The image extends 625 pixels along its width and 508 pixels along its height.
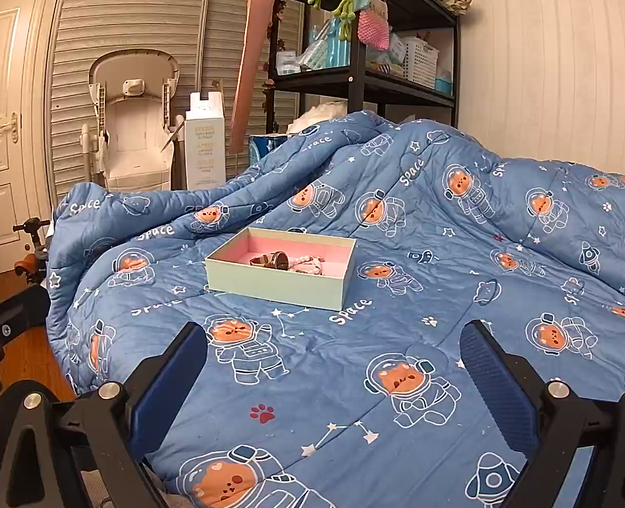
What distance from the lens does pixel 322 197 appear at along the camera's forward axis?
24.82 inches

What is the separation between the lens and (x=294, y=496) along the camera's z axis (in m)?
0.173

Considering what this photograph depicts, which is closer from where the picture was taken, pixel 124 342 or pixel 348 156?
pixel 124 342

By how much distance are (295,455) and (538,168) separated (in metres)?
0.733

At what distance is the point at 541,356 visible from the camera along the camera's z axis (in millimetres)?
296

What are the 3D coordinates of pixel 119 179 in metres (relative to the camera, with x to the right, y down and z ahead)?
(-0.880, -0.316, 1.209)

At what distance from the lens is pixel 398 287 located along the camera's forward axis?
464 mm

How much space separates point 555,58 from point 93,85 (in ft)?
6.996

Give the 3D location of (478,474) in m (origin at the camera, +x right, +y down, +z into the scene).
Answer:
(0.125, 0.177, 0.178)

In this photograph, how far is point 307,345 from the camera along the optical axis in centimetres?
34.5

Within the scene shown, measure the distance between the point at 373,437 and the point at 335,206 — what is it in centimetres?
47.7

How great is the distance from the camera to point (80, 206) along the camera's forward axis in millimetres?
470

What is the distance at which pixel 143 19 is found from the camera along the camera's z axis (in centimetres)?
116.0

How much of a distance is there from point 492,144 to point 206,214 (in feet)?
4.439

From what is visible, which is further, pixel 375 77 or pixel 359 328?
pixel 375 77

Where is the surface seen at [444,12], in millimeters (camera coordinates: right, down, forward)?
(603, -1123, 1063)

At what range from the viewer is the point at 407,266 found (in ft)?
1.759

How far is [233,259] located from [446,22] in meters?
1.533

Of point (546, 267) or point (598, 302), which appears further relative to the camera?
point (546, 267)

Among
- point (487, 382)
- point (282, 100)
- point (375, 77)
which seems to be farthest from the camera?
point (282, 100)

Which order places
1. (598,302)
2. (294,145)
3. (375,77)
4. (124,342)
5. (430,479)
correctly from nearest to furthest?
(430,479) → (124,342) → (598,302) → (294,145) → (375,77)

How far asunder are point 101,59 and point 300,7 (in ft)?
4.847

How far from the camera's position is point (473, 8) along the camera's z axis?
42.59 inches
